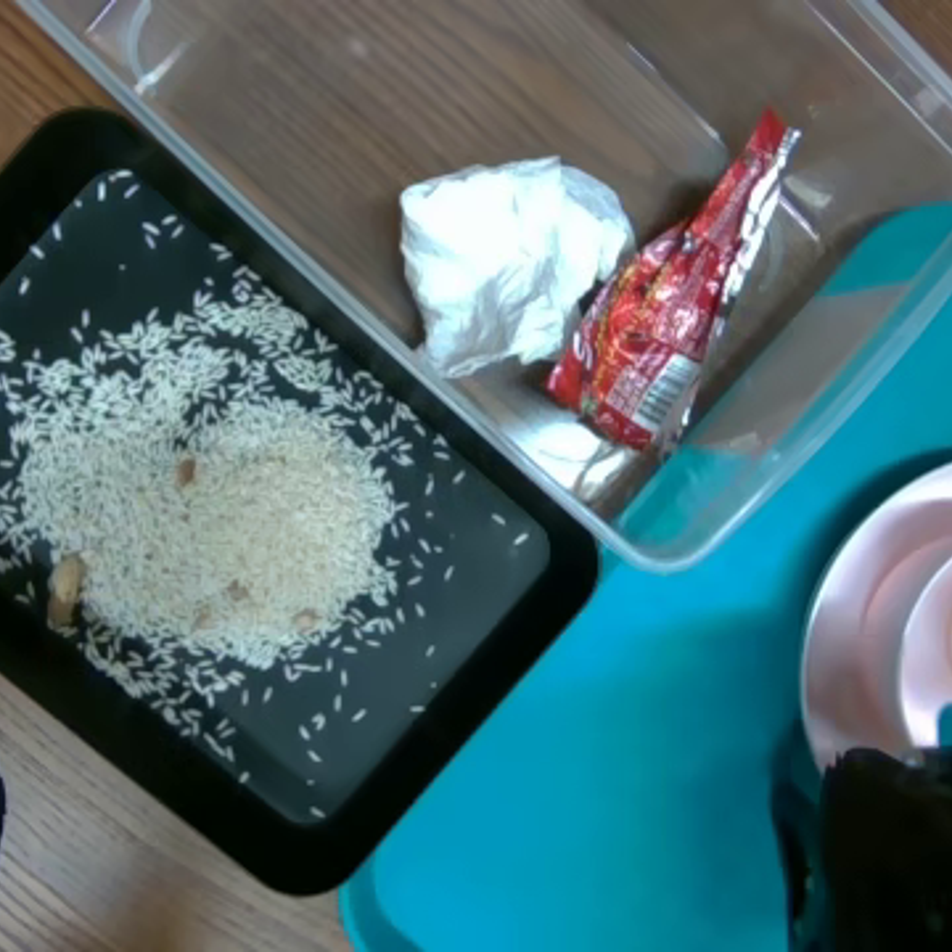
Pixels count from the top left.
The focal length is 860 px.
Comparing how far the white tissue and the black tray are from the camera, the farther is the black tray.
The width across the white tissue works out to 8.5 cm.
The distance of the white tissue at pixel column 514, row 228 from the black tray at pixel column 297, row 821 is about 25.8 cm.
